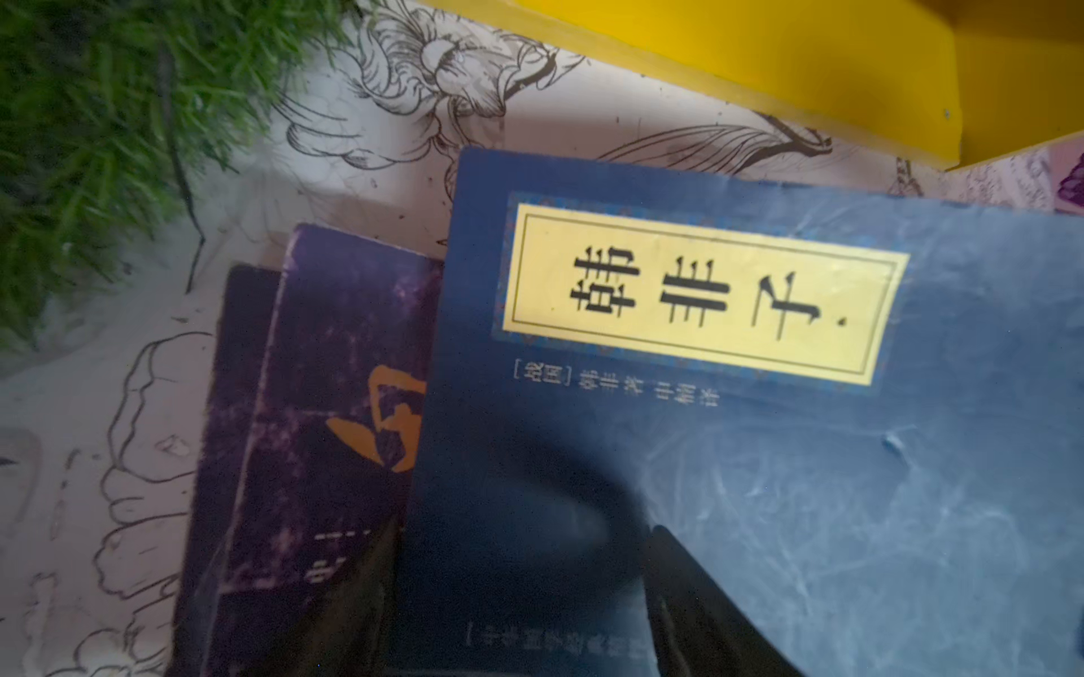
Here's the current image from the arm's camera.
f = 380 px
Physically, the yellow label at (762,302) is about 8.6 cm in length.
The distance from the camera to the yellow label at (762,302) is 8.7 cm.
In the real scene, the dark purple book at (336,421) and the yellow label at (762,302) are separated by 9.9 cm, point to point.
